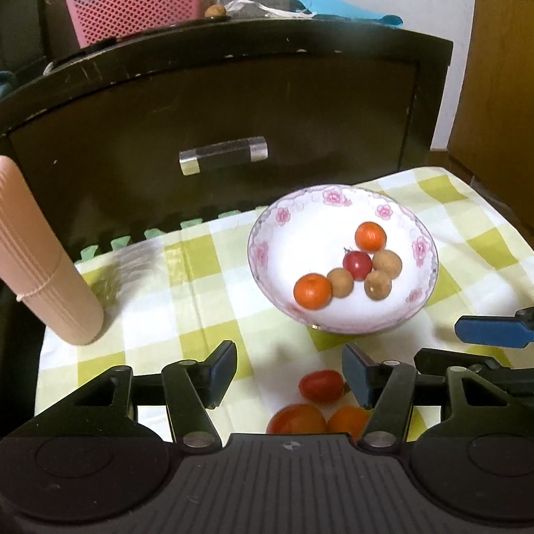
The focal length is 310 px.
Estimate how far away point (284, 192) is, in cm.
36.1
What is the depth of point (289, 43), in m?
0.224
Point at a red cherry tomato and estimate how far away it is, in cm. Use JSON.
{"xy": [357, 265], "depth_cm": 27.8}
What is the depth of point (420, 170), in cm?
38.6
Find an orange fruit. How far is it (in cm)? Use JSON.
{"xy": [348, 421], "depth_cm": 19.4}
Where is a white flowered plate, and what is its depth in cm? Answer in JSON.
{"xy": [424, 251], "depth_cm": 28.7}
